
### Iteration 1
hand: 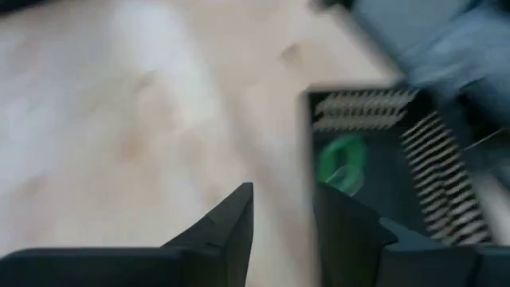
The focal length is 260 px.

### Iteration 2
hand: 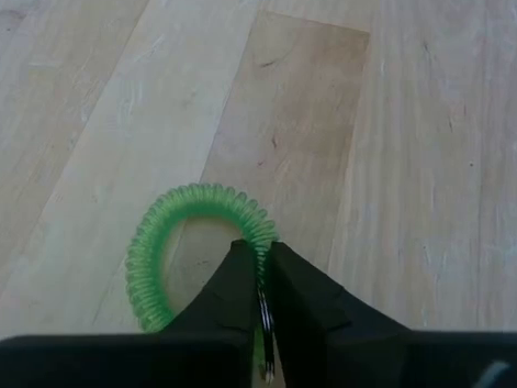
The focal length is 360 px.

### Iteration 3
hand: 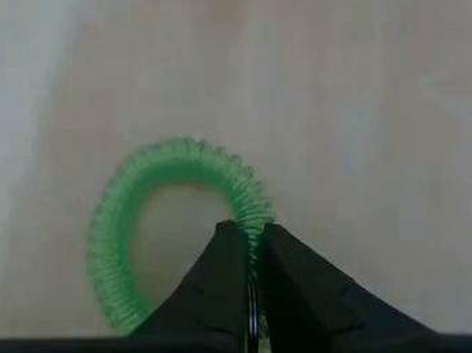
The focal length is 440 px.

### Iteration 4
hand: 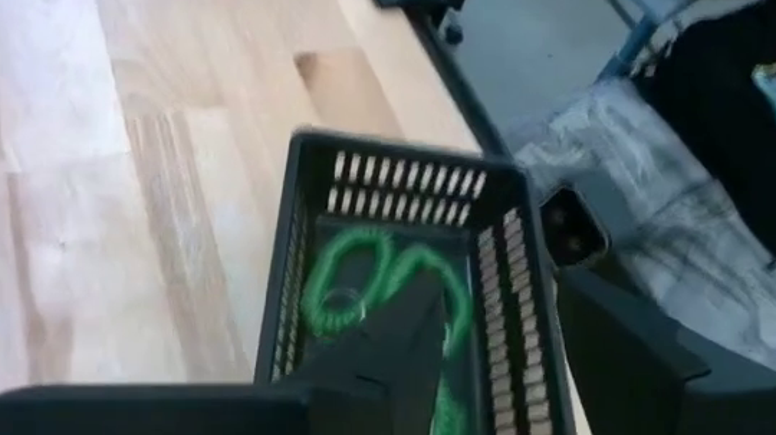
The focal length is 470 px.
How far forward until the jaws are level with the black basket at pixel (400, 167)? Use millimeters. 114
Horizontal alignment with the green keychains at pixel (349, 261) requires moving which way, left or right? left
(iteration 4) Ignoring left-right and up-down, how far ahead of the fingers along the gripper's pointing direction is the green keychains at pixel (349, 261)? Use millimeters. 106
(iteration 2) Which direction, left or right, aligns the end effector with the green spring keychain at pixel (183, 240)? left
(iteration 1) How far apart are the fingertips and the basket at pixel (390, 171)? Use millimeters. 159
